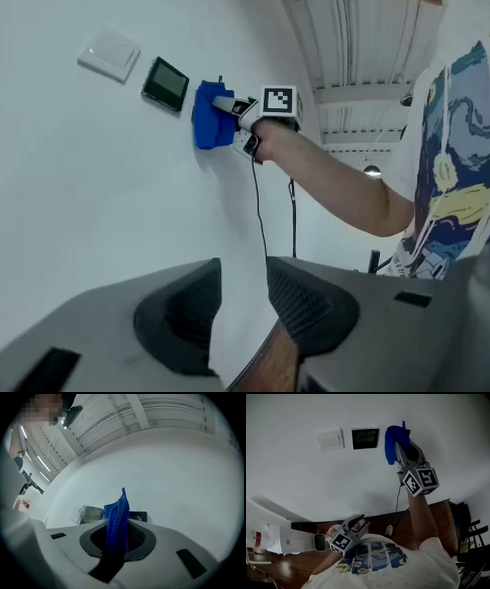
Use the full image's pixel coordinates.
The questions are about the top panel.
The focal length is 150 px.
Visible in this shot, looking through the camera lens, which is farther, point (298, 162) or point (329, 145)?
point (329, 145)

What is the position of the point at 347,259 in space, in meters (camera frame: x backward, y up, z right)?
(-1.345, -0.652, 1.028)

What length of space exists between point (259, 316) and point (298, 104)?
800 millimetres

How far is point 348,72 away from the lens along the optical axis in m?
1.292

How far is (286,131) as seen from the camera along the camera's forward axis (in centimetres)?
25.9

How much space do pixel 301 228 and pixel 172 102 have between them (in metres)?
1.097

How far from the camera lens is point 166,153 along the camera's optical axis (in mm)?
265

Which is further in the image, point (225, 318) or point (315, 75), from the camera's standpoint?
point (315, 75)

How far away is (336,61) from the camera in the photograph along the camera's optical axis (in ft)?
3.875

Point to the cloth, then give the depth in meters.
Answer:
(210, 113), 0.306 meters

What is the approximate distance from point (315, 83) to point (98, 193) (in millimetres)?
2440

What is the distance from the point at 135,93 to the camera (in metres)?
0.199

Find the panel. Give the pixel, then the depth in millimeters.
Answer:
[166, 83], 235 millimeters

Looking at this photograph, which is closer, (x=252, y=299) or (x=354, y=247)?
(x=252, y=299)

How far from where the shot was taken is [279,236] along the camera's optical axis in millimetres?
719

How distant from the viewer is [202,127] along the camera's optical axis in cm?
30.5

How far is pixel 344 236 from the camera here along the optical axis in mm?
1348

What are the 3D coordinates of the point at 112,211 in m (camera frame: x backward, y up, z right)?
(-0.194, -0.029, -0.208)

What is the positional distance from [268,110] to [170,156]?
0.206 metres
